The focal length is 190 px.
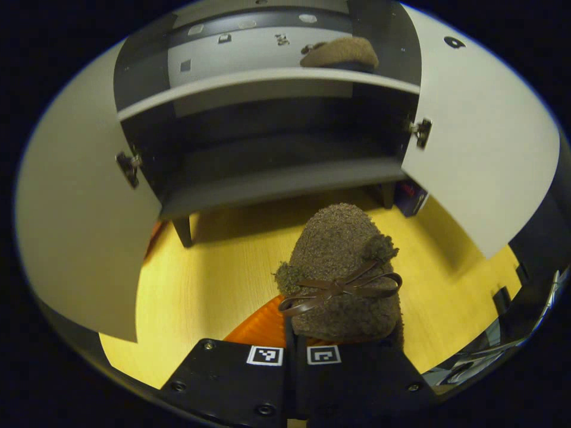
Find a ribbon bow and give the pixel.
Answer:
(337,289)

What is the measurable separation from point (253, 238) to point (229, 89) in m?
0.429

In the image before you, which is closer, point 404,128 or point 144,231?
point 144,231

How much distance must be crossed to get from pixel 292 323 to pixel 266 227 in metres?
0.299

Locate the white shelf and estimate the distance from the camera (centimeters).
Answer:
(248, 80), 17.4 centimeters

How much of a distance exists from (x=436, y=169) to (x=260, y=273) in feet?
1.175

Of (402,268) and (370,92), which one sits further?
(370,92)

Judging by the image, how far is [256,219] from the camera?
40.2 cm

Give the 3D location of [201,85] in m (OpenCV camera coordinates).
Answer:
(-0.104, -0.176, 0.163)

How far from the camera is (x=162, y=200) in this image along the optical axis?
0.283 meters

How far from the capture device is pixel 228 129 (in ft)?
1.516

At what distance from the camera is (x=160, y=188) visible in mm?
290

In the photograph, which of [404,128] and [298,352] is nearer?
[298,352]

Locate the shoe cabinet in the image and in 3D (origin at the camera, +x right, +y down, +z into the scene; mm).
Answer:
(266, 178), at (-32, -66, 308)

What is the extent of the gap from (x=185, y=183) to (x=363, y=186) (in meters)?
0.420

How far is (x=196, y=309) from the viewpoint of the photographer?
257mm

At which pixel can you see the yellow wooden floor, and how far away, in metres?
(200,285), 0.292 metres

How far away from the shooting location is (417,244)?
32.2cm

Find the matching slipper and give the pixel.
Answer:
(338, 53)

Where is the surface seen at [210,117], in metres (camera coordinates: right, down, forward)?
(-0.208, -0.297, 0.426)

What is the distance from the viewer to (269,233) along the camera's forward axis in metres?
0.372

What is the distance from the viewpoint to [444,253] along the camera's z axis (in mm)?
293
